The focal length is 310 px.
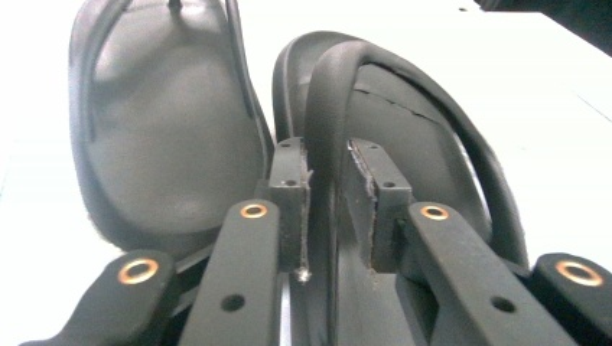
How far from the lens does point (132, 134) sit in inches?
5.98

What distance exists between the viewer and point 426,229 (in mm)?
71

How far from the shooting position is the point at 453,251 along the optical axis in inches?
2.51

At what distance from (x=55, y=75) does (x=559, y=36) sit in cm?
56.2

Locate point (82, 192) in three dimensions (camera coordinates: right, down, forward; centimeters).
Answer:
(-9.6, 0.8, 13.4)

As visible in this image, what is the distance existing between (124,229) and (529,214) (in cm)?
23.9

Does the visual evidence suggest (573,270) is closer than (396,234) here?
Yes

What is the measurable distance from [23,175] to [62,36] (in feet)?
0.44

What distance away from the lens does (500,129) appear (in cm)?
26.0

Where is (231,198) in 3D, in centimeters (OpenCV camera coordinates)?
(-3.3, 1.1, 13.7)

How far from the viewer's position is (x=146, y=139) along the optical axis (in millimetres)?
152

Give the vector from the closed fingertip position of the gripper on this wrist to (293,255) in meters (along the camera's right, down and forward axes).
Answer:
(-0.013, 0.020, -0.027)

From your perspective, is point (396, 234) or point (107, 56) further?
point (107, 56)

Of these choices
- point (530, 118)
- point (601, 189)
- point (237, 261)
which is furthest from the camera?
point (530, 118)

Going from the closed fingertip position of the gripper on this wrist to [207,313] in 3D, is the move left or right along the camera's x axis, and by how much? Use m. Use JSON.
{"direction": "left", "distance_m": 0.026}

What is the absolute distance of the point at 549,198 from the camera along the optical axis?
22.3 centimetres

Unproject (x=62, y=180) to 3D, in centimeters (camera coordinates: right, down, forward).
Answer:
(-12.8, 0.4, 16.4)

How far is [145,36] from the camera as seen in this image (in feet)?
0.67

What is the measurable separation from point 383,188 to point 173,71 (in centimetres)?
16.6

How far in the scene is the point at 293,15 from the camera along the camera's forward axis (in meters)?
0.32

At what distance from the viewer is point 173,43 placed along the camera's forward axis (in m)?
0.21

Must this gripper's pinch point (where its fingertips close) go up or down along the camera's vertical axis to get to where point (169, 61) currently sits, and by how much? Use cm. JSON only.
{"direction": "up", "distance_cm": 7.4}

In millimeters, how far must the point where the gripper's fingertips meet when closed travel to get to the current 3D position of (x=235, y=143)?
68

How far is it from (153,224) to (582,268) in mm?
131

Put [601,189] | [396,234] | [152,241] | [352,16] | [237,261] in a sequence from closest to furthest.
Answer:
[237,261], [396,234], [152,241], [601,189], [352,16]

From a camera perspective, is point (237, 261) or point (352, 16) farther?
point (352, 16)

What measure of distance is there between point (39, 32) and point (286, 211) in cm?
27.5
